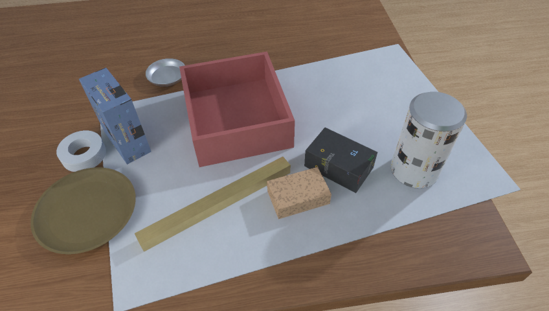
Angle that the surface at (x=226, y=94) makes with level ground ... 0 deg
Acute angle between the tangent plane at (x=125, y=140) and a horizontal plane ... 90 deg
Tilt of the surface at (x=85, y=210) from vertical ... 90 deg
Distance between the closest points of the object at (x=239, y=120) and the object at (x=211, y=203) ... 26 millimeters
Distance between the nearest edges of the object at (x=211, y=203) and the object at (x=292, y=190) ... 8 millimeters
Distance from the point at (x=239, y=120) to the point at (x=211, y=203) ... 161 millimeters
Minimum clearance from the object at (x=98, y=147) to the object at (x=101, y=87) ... 11 millimeters
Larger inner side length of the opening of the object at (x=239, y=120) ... 147 millimeters
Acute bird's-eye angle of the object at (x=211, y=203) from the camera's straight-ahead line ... 58 deg
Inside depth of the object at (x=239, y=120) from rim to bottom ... 51 millimeters
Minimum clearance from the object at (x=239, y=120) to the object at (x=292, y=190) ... 61 millimeters
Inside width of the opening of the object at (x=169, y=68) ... 64 millimeters
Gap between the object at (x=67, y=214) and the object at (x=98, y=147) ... 5 millimeters
